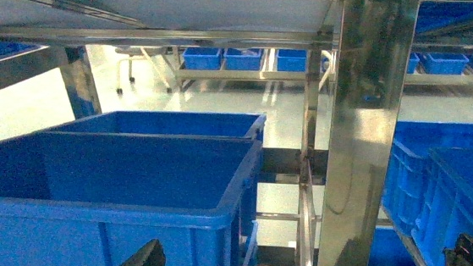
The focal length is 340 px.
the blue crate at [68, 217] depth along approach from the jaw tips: 20.2 cm
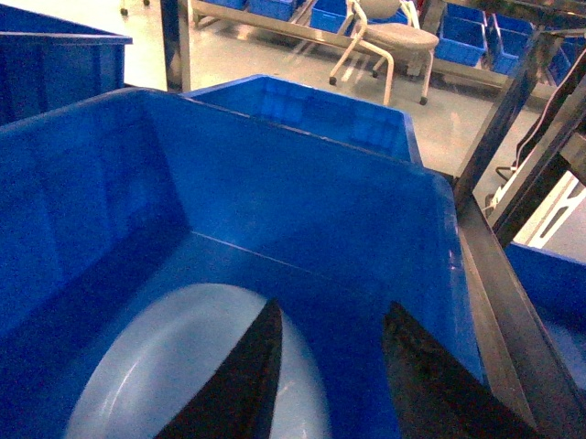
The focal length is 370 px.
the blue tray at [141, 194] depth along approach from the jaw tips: 30.3 cm
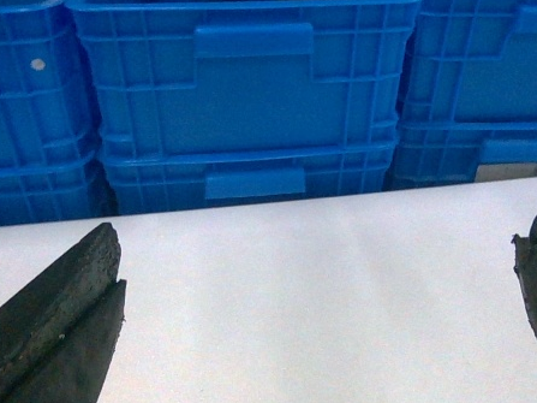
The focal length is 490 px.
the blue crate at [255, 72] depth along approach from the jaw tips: 34.1 cm
